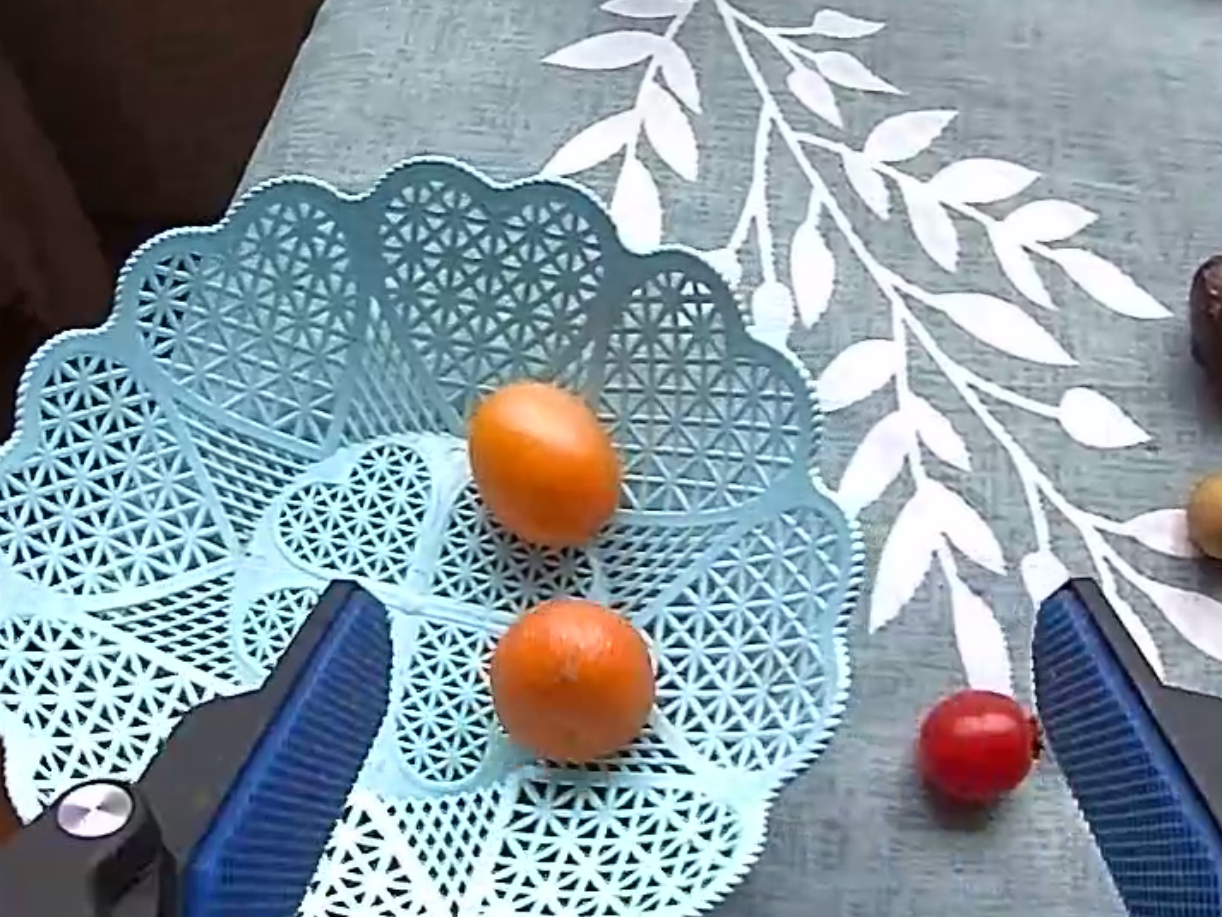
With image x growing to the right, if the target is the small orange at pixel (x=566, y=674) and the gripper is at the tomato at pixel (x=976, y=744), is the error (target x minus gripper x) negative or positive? negative
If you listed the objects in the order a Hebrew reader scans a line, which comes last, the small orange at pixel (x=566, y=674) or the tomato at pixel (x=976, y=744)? the small orange
